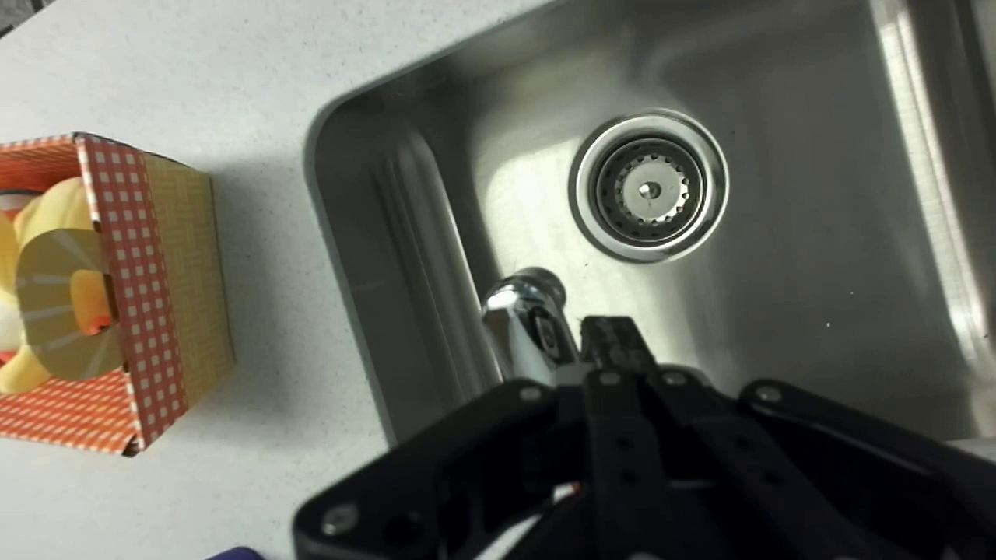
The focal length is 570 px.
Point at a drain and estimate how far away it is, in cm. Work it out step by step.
Pixel: (648, 189)
Edges: (572, 185), (726, 185)
Span in pixels = 726 - 572 = 154 px
Physical span ≈ 11.9 cm
Depth = focal length · physical span / span in pixels = 570 · 11.9 / 154 = 44.0 cm
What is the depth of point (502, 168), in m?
0.486
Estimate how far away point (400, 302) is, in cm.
45.8
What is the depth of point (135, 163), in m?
0.335
